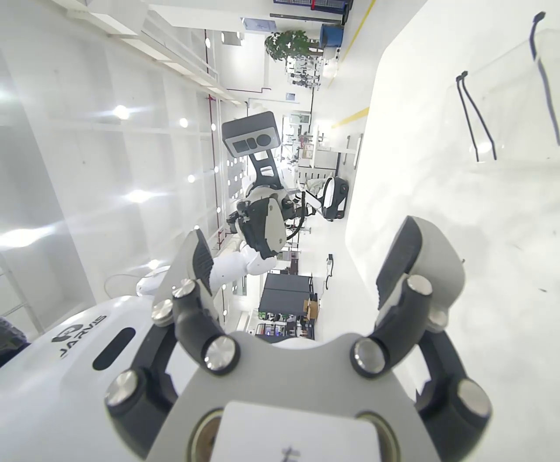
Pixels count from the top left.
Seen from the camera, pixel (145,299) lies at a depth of 0.4m.
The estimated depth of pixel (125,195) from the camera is 4.2m.
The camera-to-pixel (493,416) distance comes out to 0.2m.
